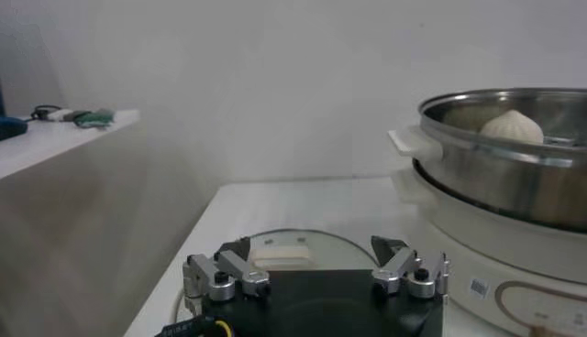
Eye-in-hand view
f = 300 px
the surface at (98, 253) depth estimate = 86.2 cm
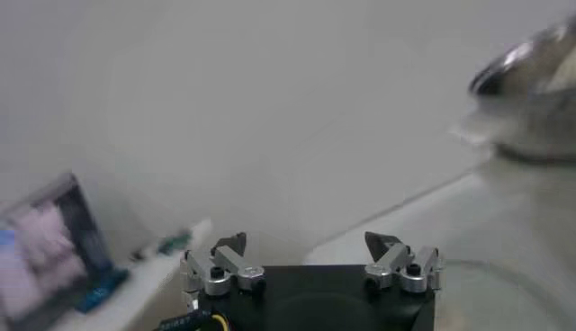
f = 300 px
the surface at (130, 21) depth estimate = 64.9 cm
